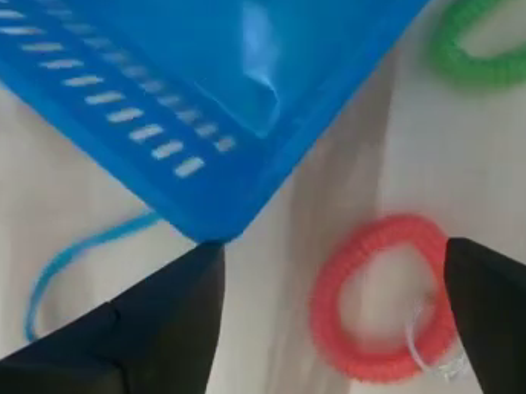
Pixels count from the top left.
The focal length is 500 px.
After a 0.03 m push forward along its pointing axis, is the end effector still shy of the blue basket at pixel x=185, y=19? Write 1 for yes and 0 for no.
1
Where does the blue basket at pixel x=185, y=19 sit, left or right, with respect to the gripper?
left
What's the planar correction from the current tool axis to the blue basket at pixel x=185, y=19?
left 0.045 m / up 0.048 m
